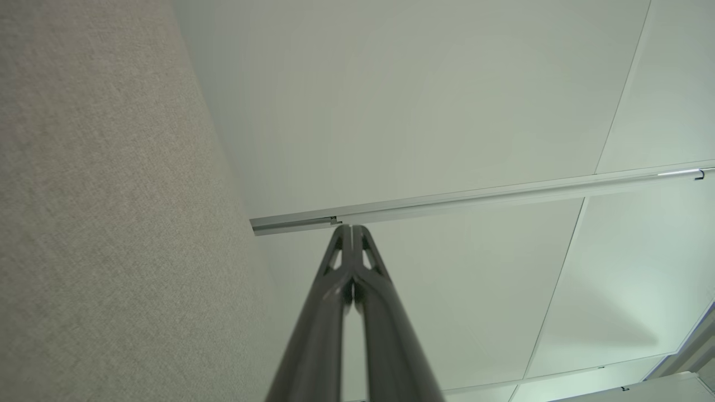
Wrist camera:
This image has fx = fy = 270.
**Question:** whats closer to the camera pixel x=493, y=187 or pixel x=435, y=315
**Answer:** Pixel x=493, y=187.

**Question:** What's the camera depth reading for pixel x=556, y=319? Roughly is fine.
**Answer:** Approx. 118 cm.

**Question:** Could you work out the distance between pixel x=508, y=245 and pixel x=493, y=187? Roughly is fine.
**Answer:** Approx. 26 cm.

